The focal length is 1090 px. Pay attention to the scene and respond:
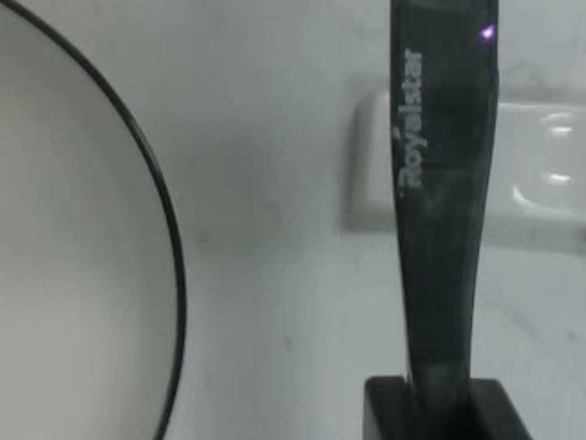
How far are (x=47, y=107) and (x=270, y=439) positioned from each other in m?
0.114

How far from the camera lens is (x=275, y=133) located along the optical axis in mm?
315

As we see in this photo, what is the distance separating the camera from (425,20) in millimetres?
168

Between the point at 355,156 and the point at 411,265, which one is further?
the point at 355,156

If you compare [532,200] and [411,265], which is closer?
[411,265]

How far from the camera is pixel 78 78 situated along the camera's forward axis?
310 millimetres

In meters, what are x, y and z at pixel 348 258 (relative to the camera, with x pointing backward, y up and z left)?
(-0.314, -0.011, -0.016)

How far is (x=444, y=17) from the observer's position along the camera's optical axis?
0.550ft

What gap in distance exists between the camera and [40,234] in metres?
0.310

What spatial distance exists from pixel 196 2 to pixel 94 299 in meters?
0.090

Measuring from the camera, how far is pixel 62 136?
310mm

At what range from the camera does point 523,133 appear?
30.8 cm

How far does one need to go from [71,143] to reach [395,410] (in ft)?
0.558

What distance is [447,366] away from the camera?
0.174 meters

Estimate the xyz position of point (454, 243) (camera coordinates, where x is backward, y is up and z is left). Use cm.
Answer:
(-17.3, -0.4, -2.5)

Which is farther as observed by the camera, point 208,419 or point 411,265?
point 208,419

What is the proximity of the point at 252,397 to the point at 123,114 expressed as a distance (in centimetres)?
8.8

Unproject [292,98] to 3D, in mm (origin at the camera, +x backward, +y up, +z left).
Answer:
(-316, 35, 0)

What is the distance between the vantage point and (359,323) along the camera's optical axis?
31.3 cm

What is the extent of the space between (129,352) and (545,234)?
0.123m

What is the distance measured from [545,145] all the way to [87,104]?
129 millimetres
